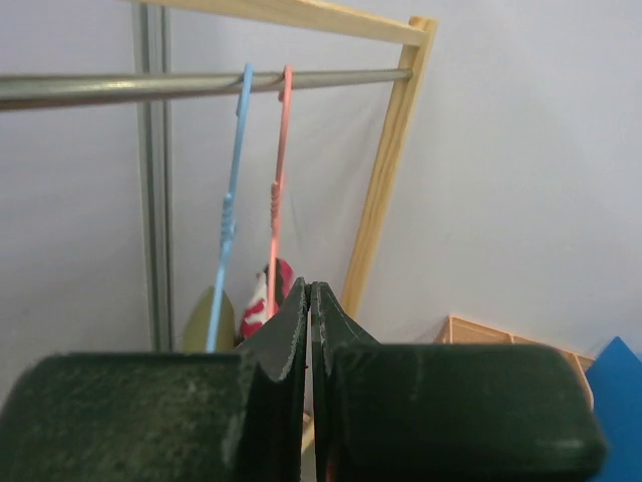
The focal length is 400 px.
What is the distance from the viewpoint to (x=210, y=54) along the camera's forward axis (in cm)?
46.9

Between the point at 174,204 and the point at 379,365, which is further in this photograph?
the point at 174,204

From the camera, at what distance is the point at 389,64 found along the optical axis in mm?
428

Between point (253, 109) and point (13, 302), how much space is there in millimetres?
331

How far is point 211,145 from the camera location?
1.698 feet

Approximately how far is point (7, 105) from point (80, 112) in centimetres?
33.9

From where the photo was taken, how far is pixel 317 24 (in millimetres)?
238

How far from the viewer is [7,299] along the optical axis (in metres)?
0.383

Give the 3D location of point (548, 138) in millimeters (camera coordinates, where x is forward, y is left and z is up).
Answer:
(413, -239, 111)

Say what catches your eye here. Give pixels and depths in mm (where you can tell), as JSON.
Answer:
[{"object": "hangers", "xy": [276, 191]}, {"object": "metal rail", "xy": [120, 86], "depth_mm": 144}]

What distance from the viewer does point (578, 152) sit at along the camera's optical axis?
0.410 meters

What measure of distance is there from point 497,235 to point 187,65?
429 millimetres

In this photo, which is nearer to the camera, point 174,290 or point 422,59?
point 422,59

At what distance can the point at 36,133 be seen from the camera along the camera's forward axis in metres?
0.363

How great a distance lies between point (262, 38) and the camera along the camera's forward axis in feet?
1.465

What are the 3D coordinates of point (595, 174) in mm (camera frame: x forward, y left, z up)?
(415, -291, 73)

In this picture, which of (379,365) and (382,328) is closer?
(379,365)

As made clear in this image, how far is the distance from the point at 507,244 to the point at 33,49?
1.699 feet
